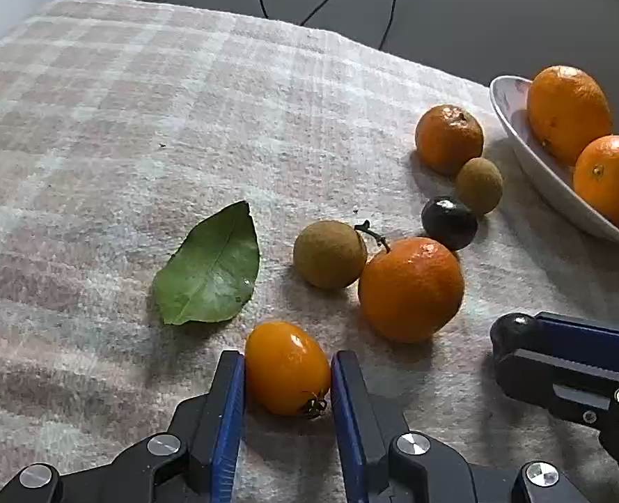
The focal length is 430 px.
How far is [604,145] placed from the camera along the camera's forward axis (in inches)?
8.18

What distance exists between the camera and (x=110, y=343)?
4.72 inches

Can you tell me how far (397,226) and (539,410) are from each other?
0.102 m

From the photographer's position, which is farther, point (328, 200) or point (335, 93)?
point (335, 93)

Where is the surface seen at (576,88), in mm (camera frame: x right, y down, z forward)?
(181, -109, 233)

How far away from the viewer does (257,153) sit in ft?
0.654

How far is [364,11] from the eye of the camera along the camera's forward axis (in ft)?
1.775

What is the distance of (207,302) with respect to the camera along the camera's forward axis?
136 mm

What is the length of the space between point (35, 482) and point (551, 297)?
22.0 cm

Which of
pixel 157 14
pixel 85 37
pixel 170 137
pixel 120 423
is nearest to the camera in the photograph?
pixel 120 423

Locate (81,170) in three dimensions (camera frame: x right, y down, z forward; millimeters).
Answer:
(-96, -35, 162)

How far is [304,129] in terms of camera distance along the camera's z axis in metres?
0.223

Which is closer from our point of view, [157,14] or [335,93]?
[335,93]

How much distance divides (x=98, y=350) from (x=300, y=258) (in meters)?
0.076

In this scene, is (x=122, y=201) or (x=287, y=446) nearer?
(x=287, y=446)

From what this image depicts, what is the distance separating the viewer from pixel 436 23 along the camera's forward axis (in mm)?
556

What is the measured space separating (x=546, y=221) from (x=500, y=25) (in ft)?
1.569

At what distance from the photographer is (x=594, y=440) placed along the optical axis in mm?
140

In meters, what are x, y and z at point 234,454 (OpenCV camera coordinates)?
(-0.017, 0.047, 0.091)

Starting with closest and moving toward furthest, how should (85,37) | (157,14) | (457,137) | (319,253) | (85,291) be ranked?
1. (85,291)
2. (319,253)
3. (457,137)
4. (85,37)
5. (157,14)

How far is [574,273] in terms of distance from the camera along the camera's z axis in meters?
0.212

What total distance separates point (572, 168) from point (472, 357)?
203 mm

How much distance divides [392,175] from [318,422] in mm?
135
